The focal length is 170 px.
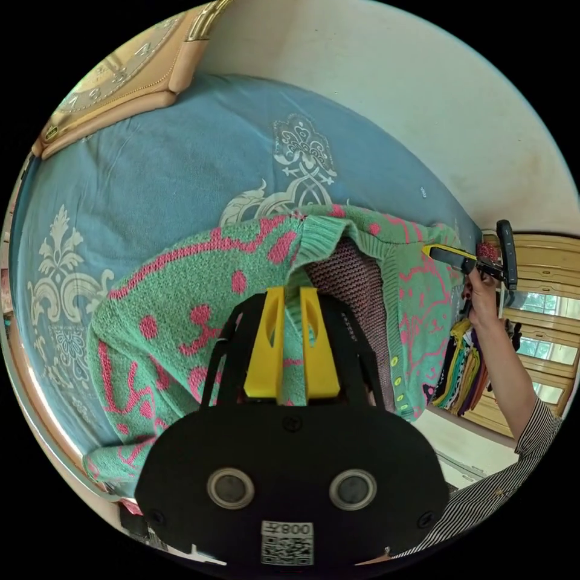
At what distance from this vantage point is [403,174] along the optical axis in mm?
276

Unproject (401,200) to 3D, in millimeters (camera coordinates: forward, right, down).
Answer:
(270, 221, -193)

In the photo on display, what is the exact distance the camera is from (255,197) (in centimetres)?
16.9

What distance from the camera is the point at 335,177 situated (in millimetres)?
206

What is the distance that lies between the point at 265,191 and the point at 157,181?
12.5 cm

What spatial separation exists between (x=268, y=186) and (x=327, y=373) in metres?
0.196

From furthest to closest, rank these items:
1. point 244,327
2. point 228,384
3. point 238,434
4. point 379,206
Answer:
point 379,206 > point 244,327 > point 228,384 > point 238,434

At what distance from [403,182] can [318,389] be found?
1.393 feet

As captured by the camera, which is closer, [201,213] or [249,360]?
[249,360]

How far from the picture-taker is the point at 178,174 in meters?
0.132

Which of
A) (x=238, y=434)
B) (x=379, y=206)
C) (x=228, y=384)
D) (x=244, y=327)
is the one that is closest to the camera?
(x=238, y=434)

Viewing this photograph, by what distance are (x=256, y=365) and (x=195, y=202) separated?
17.0cm

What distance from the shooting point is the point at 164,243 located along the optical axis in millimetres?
138

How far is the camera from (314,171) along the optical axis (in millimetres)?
192

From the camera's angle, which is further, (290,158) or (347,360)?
(290,158)

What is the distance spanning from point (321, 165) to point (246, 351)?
0.249m

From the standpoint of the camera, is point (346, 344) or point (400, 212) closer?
point (346, 344)

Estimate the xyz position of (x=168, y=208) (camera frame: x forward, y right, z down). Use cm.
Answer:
(13.4, -12.8, -9.0)

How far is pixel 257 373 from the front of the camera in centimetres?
6.8

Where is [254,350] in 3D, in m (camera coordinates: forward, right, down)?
(0.078, -0.018, 0.026)

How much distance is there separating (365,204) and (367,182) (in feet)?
0.150

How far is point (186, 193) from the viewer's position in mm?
140

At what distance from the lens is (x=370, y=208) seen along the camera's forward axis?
0.769ft
